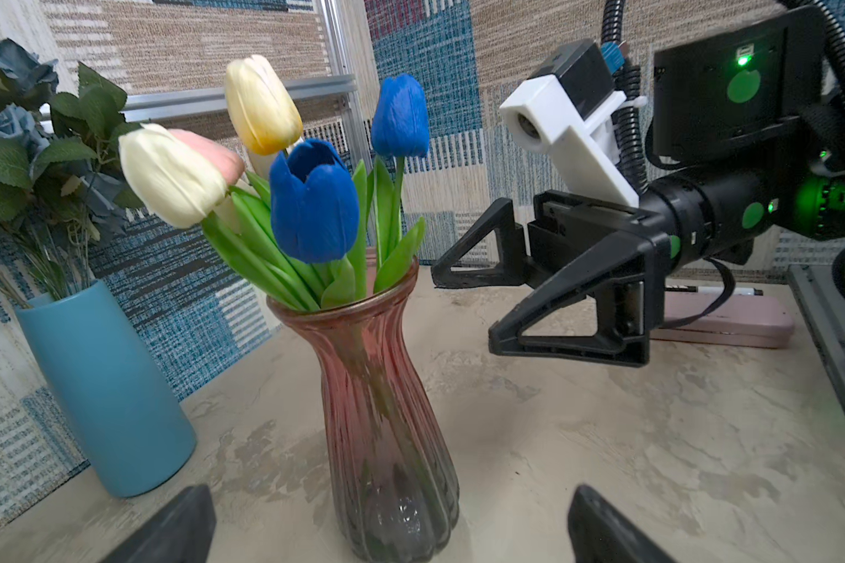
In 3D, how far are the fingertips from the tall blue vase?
~395 mm.
